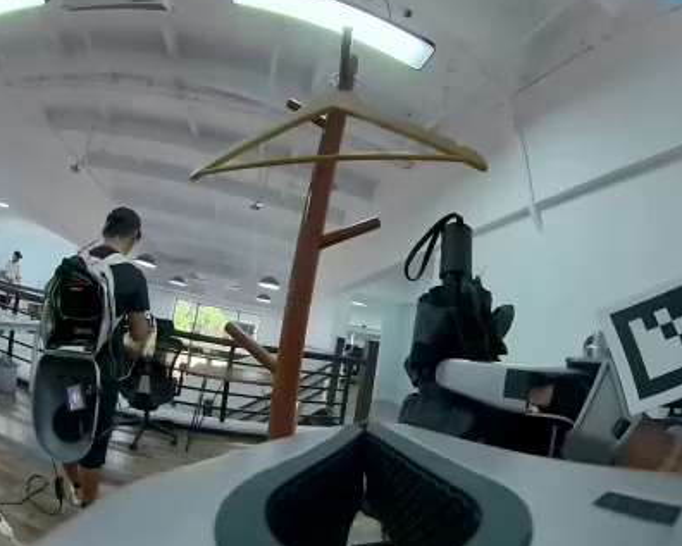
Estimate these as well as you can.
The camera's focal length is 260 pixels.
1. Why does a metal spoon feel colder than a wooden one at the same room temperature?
Metal conducts heat away from your hand faster than wood does.
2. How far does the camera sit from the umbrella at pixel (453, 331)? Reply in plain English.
The estimated depth of the umbrella at pixel (453, 331) from the camera is 0.18 m.
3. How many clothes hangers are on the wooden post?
One
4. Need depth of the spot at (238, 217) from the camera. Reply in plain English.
The depth of the spot at (238, 217) is 4.56 m.
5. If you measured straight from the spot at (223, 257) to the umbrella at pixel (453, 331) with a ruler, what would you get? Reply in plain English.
The umbrella at pixel (453, 331) lies at a distance from the spot at (223, 257) of about 5.20 m.
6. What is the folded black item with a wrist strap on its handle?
An umbrella
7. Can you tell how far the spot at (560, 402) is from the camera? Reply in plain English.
In this image, the depth of the spot at (560, 402) is roughly 0.10 m.
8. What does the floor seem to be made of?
The floor seems to be made of wood planks.
